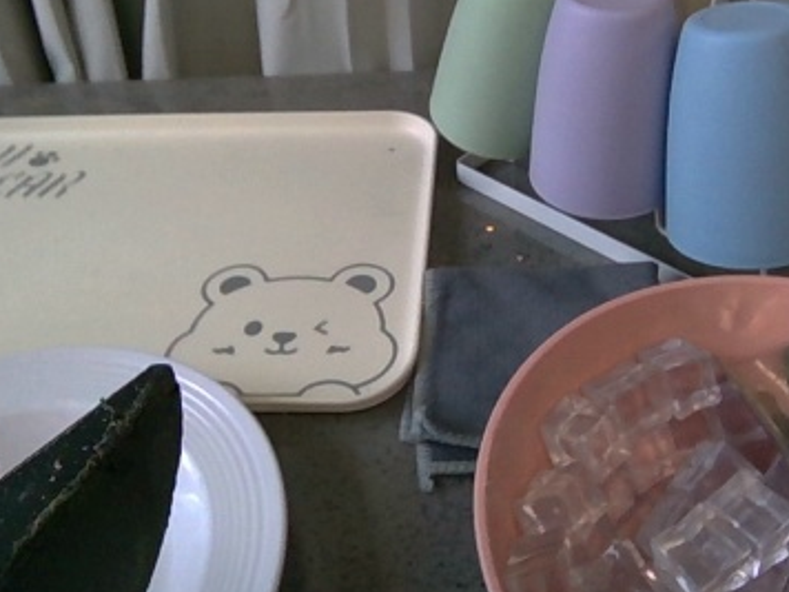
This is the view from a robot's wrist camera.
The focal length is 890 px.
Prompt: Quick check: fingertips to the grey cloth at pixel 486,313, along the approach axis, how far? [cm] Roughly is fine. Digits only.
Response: 27

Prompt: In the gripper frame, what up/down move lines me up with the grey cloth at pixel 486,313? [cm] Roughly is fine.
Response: down by 20

